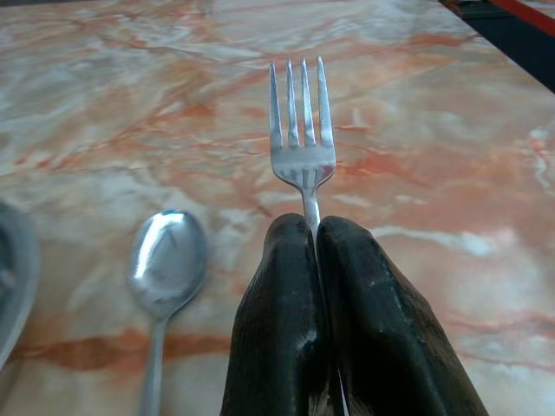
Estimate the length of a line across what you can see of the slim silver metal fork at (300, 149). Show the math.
True size: about 2.3 cm
Edge pixels: (271, 152), (333, 147)
Size in the image = sqrt((333 - 271)^2 + (152 - 147)^2) = 62 px
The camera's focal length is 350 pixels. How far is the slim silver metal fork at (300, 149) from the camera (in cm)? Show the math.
Depth = focal length * true size / size in the image = 350 * 2.3 / 62 = 13.0 cm
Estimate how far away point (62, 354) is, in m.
0.15
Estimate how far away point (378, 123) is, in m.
0.27
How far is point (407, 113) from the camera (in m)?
0.28
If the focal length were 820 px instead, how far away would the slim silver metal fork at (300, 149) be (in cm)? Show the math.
Depth = focal length * true size / size in the image = 820 * 2.3 / 62 = 30.4 cm
